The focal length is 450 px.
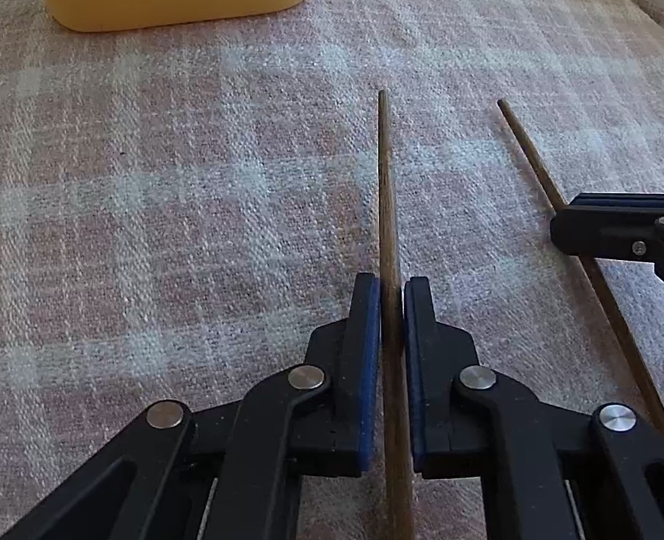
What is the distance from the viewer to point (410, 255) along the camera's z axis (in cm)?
14.1

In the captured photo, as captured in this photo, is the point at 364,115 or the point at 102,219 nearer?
the point at 102,219

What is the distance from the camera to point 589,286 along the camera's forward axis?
0.154 meters

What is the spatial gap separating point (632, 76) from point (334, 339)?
0.799 feet

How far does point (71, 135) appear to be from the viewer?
124mm

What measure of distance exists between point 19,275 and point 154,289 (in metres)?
0.043

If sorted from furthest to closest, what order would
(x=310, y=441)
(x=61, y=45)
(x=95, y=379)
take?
(x=61, y=45)
(x=95, y=379)
(x=310, y=441)

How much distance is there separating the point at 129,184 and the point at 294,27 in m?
0.088

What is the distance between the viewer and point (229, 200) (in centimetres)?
13.2

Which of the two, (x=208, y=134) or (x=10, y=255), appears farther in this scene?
(x=208, y=134)

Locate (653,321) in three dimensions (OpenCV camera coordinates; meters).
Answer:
(0.133, 0.029, 0.157)

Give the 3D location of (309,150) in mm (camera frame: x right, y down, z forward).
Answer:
(-8, -38, 143)

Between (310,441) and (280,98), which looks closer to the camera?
(310,441)

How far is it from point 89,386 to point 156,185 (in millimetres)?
62

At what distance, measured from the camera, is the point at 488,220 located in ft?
0.498

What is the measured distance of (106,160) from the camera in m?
0.125

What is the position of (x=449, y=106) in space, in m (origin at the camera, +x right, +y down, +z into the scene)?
(0.045, -0.063, 0.163)

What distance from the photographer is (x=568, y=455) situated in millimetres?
65

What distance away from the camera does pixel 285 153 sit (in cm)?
14.1

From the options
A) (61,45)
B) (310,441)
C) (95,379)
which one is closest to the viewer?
(310,441)

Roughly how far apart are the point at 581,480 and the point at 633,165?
178mm

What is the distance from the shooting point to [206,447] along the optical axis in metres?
0.073

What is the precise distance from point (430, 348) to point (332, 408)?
0.026 meters
